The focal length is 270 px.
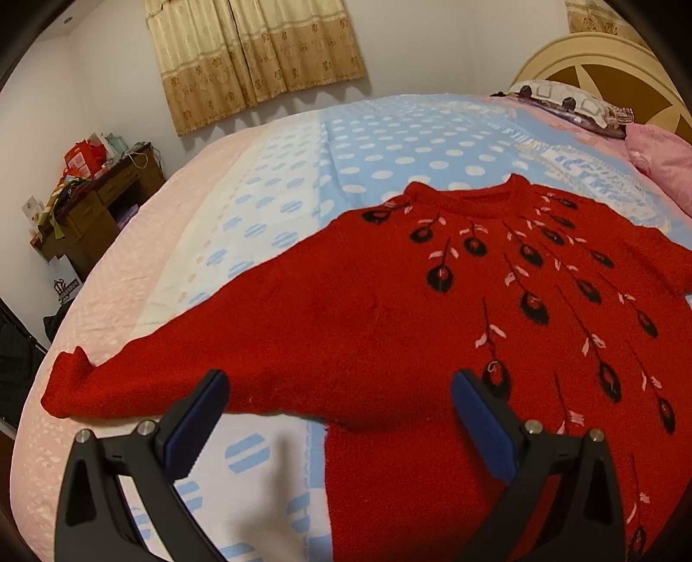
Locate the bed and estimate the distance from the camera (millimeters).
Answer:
(389,143), 441 millimeters

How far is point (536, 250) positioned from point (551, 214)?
8.8 cm

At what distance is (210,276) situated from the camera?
0.270m

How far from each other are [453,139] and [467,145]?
0.132ft

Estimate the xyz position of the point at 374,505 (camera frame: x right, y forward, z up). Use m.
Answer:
(0.018, 0.097, -0.101)

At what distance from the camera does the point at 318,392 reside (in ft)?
0.463

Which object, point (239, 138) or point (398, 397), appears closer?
point (398, 397)

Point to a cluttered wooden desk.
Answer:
(100, 203)

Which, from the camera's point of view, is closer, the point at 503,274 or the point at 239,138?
the point at 503,274

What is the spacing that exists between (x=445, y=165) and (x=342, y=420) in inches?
14.54

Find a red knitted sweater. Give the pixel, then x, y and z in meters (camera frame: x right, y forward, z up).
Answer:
(381,329), at (0.028, 0.168, -0.022)

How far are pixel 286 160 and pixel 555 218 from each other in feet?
1.563

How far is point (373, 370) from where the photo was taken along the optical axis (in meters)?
0.142

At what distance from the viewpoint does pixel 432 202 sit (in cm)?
26.1

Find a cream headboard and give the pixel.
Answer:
(606,61)

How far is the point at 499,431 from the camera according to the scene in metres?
0.065

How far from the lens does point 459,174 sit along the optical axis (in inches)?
12.37

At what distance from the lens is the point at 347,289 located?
7.91 inches

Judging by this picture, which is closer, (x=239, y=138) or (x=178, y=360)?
(x=178, y=360)

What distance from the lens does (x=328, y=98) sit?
1.629m

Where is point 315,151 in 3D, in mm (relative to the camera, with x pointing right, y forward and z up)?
(-45, 467, 283)

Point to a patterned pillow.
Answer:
(567, 104)
